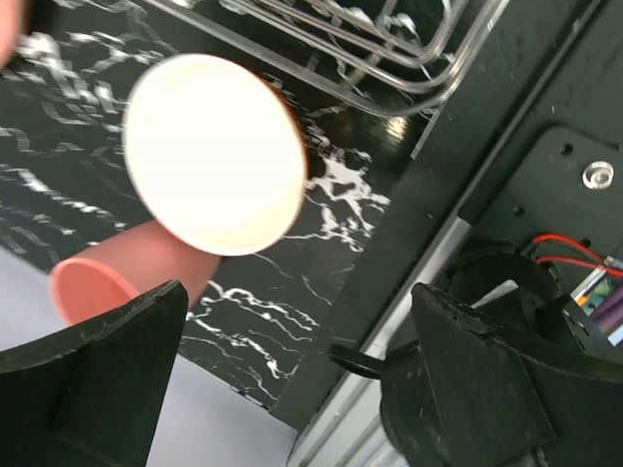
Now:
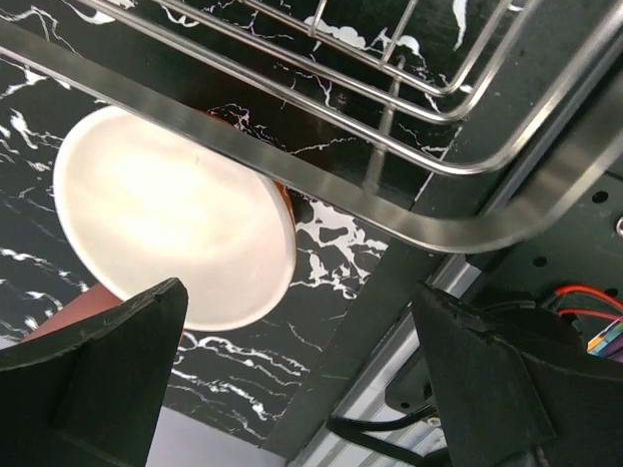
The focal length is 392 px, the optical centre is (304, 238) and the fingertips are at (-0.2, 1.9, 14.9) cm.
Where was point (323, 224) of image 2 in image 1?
[334, 179]
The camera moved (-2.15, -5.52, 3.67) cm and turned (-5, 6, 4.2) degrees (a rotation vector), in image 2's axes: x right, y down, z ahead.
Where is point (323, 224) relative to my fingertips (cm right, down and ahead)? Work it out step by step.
In image 1: (334, 179)
Lens distortion: small
Without the rotation = (334, 179) rotated by (5, -6, -4.2) degrees = (287, 143)
Shift in y = 143 - 224 = -81 px
Pixels from centre = 143 - 238 = -95 px
Depth = (focal length * move down - pixels from centre * move ahead) / shift = (392 * (-5.52) - (-95) * 3.67) / (-81) = (-2163.84 - (-348.65)) / (-81) = -1815.19 / (-81) = 22.4 cm
Right of the camera = (x - centre x) * depth / focal length = (323 - 304) * 22.4 / 392 = 1.1 cm
Down from the camera = (y - centre y) * depth / focal length = (224 - 238) * 22.4 / 392 = -0.8 cm
Offset = (right, down, depth) - fingertips = (1.1, -0.8, 22.4) - (-0.2, 1.9, 14.9) = (1.3, -2.7, 7.5) cm
Is that point where the fingertips would close? no
